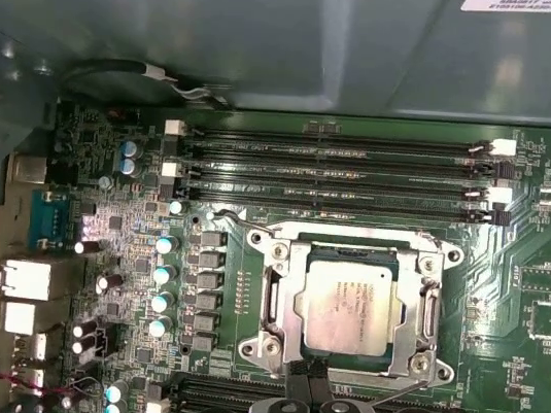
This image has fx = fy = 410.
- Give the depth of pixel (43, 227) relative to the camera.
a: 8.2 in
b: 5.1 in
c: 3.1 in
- a: 8.2 in
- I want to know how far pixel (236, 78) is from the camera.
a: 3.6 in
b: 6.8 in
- b: 6.8 in
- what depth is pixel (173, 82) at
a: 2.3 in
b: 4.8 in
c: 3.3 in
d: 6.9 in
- d: 6.9 in
